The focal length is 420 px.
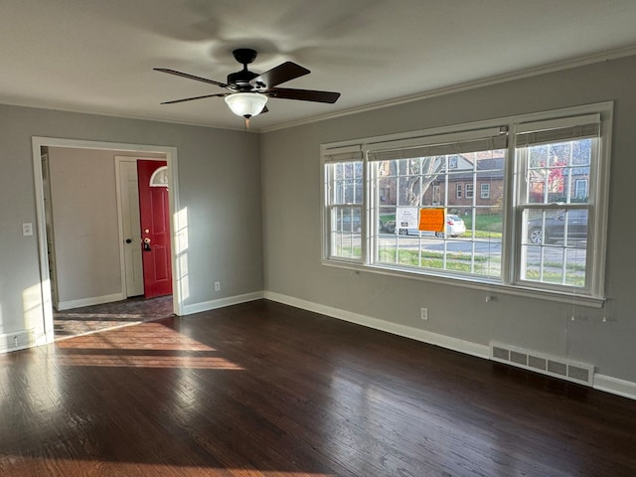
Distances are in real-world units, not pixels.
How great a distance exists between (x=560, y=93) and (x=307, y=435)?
3144 mm

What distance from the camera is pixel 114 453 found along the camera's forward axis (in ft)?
8.11

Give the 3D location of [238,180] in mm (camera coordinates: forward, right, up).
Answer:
(5859, -1128, 820)

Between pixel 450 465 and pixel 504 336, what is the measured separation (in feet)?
5.60

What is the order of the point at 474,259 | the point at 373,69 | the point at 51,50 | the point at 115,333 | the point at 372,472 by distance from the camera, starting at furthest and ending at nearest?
the point at 115,333, the point at 474,259, the point at 373,69, the point at 51,50, the point at 372,472

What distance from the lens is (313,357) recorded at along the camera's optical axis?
155 inches

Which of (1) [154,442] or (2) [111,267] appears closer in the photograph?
(1) [154,442]

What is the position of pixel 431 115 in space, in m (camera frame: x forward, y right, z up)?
(4.07, 1.12, 1.20)

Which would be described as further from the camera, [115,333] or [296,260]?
[296,260]

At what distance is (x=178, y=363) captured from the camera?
383 centimetres

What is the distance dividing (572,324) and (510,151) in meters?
1.50

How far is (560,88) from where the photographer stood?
127 inches

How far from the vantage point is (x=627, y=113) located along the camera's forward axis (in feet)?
9.70

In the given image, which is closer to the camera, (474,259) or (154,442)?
(154,442)

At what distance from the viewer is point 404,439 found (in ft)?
8.48

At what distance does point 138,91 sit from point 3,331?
9.03 ft

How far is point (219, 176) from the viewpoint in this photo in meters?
5.66

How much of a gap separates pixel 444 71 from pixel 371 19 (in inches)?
48.8

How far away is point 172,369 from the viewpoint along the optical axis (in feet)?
12.1

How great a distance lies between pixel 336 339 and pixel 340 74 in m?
2.63

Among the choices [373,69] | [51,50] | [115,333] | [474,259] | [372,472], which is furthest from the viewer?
[115,333]

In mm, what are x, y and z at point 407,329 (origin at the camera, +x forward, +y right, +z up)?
(4449, 963, -974)

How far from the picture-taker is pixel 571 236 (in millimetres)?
3293
